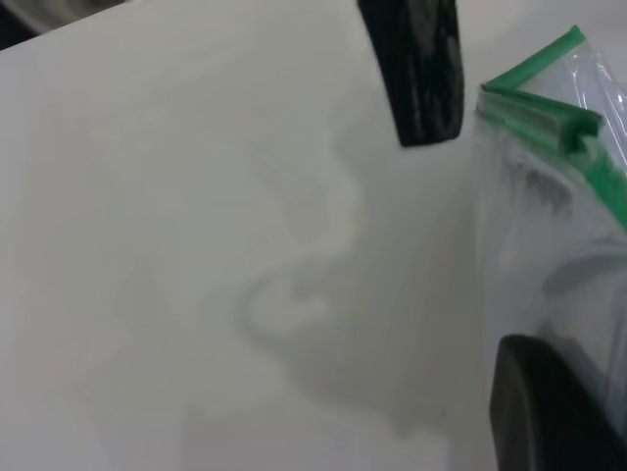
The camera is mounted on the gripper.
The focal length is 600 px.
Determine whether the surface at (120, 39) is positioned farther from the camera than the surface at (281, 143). Yes.
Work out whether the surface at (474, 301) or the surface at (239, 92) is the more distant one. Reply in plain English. Of the surface at (474, 301) and the surface at (239, 92), the more distant from the viewpoint is the surface at (239, 92).
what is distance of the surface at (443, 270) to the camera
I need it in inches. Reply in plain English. The surface at (443, 270) appears at a camera distance of 12.1 inches.
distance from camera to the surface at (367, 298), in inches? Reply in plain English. The camera's distance to the surface at (367, 298) comes out to 12.0 inches.
